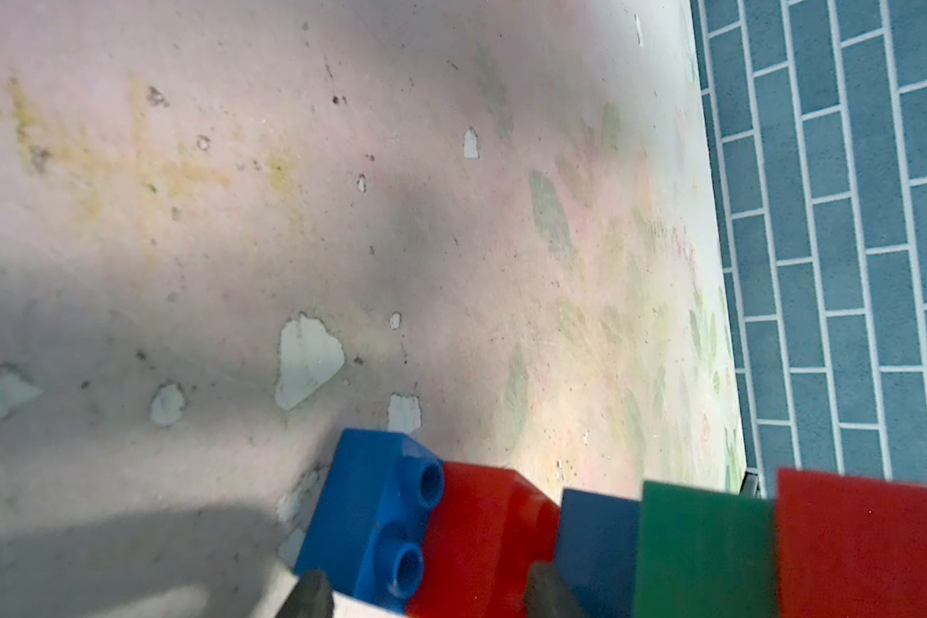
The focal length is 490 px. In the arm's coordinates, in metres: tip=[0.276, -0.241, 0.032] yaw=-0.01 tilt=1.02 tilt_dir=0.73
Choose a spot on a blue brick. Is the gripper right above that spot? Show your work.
Blue brick: at (377, 522)
Spot straight below the gripper: (409, 566)
Gap right in the image ≈ -0.005 m
Gap up in the image ≈ 0.009 m
Image right, in the arm's axes = (cos(yaw), sin(yaw)) = (cos(-0.01), sin(-0.01)) = (1.000, -0.010)
Image up, in the arm's axes = (-sin(yaw), cos(yaw)) = (0.010, 1.000)
Move = gap right × image right + gap up × image up = -0.005 × (1.000, -0.010) + 0.009 × (0.010, 1.000) = (-0.005, 0.009) m
Goal = tip + move = (0.276, -0.241) + (-0.005, 0.009) = (0.271, -0.232) m
Distance to move = √((-0.005)² + 0.009²) = 0.010 m
Lined up (within 0.02 m)? 0.010 < 0.02, so yes
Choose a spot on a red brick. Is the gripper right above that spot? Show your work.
Red brick: at (477, 553)
Spot straight below the gripper: (409, 566)
Gap right in the image ≈ 0.009 m
Gap up in the image ≈ 0.002 m
Image right, in the arm's axes = (cos(yaw), sin(yaw)) = (cos(-0.01), sin(-0.01)) = (1.000, -0.010)
Image up, in the arm's axes = (-sin(yaw), cos(yaw)) = (0.010, 1.000)
Move = gap right × image right + gap up × image up = 0.009 × (1.000, -0.010) + 0.002 × (0.010, 1.000) = (0.009, 0.002) m
Goal = tip + move = (0.276, -0.241) + (0.009, 0.002) = (0.285, -0.239) m
Distance to move = √(0.009² + 0.002²) = 0.009 m
Lined up (within 0.02 m)? 0.009 < 0.02, so yes
